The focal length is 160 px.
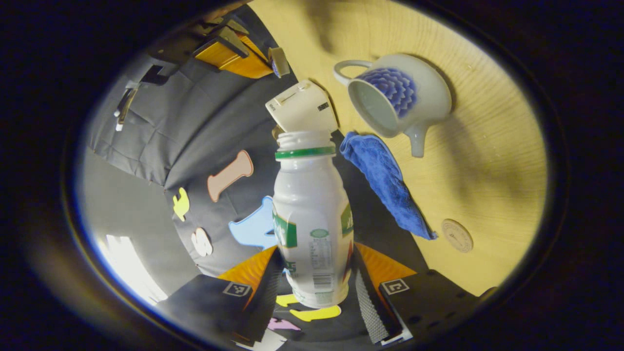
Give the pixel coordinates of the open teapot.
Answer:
[414, 97]

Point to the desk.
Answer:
(487, 170)

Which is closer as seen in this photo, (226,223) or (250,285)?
(250,285)

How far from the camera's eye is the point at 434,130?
13.3 cm

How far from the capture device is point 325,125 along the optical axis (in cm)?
47.6

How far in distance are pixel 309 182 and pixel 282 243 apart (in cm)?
5.5

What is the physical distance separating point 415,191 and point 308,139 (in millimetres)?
305

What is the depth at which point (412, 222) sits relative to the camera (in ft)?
1.105

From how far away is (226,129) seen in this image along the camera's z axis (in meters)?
0.702

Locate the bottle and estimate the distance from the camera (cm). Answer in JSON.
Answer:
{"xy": [312, 219], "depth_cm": 9.4}

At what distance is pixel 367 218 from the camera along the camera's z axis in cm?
52.1

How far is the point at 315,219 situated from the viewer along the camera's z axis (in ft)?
0.308

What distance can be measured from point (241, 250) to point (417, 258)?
0.818 metres

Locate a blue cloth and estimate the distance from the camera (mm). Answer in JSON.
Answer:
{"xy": [385, 185], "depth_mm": 358}

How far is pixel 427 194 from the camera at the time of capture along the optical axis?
242 millimetres

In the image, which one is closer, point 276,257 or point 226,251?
point 276,257

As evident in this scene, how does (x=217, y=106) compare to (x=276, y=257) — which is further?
(x=217, y=106)

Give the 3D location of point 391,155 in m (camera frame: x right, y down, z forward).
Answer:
(0.163, -0.054, 0.292)

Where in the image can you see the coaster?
(457,235)

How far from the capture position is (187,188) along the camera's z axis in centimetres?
84.0

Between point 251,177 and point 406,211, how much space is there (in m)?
0.619

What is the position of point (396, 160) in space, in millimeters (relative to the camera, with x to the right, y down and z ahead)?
(174, -42, 290)
